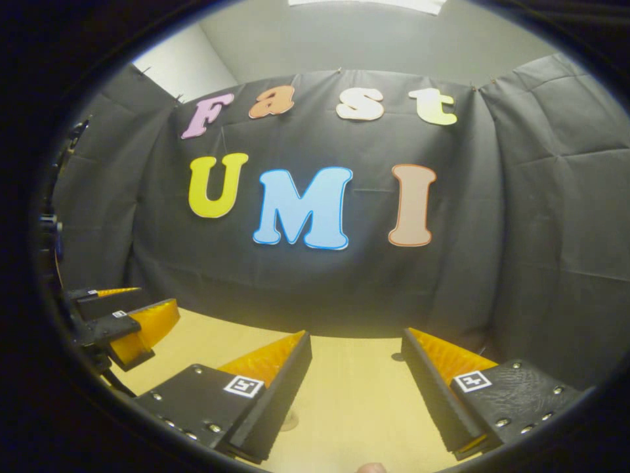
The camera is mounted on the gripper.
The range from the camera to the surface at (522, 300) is 15.1 in.
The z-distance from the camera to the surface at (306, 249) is 28.6 in.
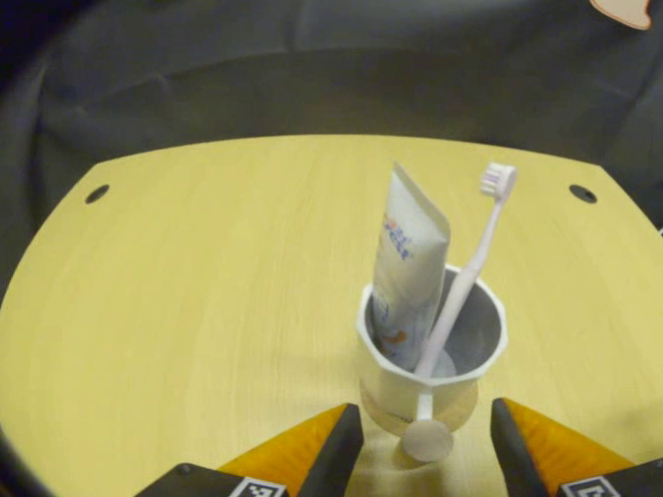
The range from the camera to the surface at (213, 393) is 9.6 in.
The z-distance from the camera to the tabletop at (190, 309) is 12.2 in.
